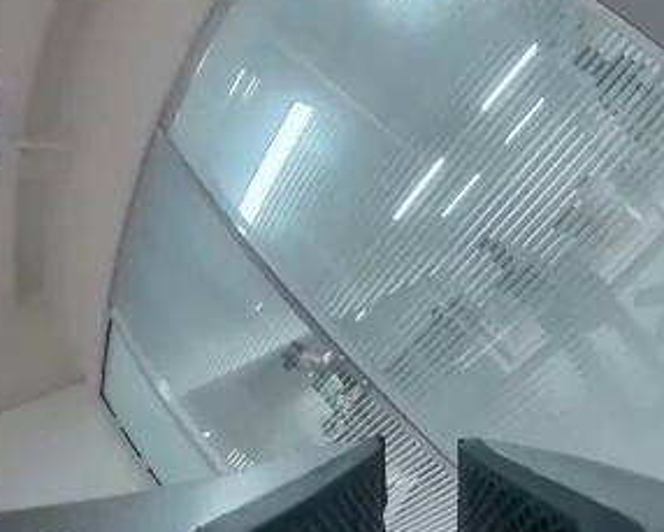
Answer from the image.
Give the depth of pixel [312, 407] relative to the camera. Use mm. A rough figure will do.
1032
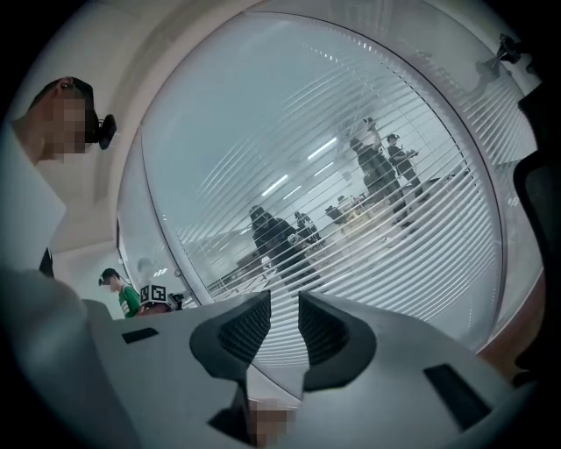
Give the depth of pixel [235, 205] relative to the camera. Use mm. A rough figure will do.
341
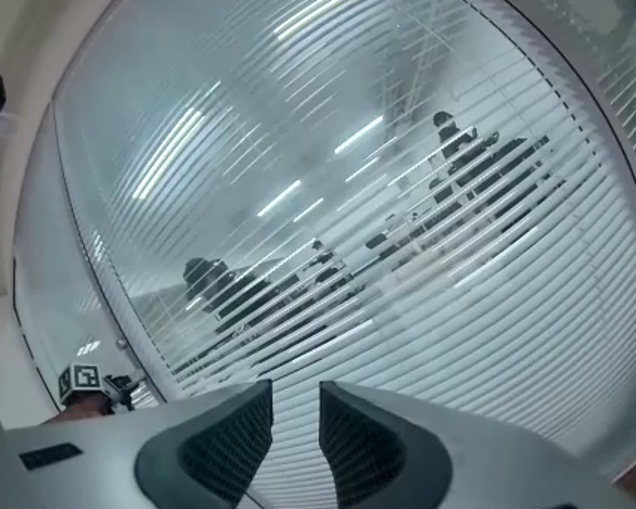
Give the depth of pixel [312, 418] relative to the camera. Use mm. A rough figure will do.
333
